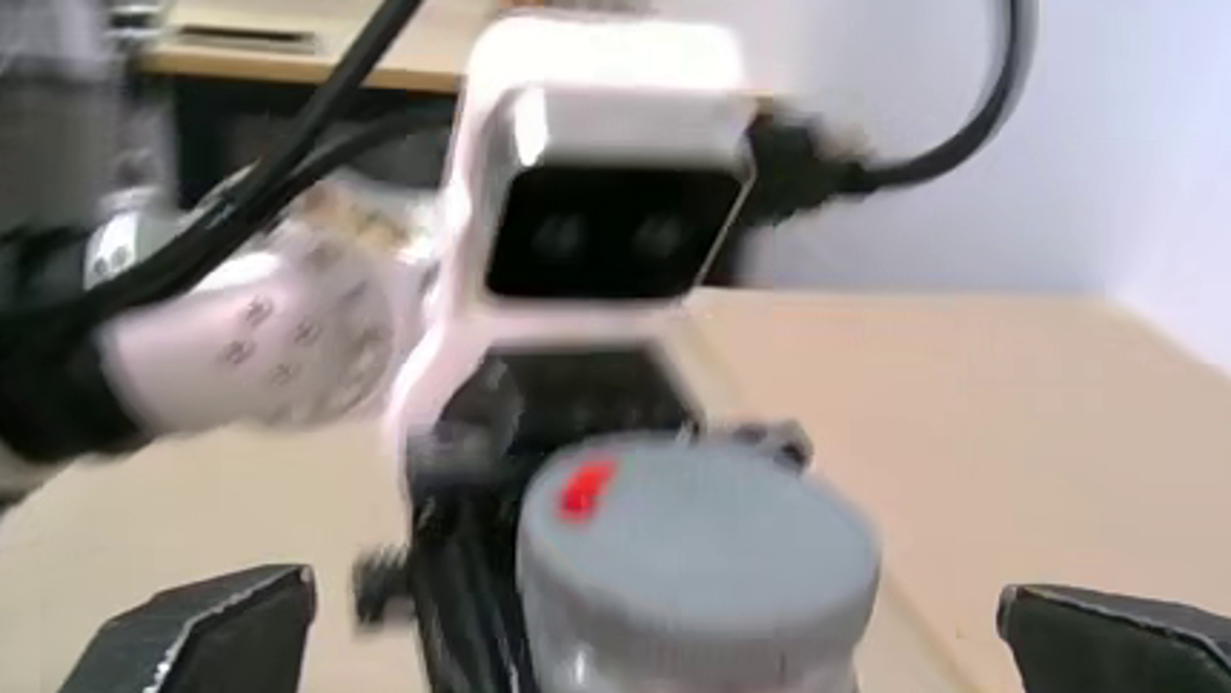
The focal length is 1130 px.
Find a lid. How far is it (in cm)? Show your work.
Position in the image: (699, 559)
Opposite edges: (522, 538), (878, 577)
Size in pixels = √((878 - 522)² + (577 - 538)²) = 358 px
True size ≈ 4.9 cm
Distance from the camera = focal length · true size / size in pixels = 1130 · 4.9 / 358 = 15.5 cm
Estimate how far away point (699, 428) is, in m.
0.213
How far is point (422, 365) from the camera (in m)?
0.226
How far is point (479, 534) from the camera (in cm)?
19.3
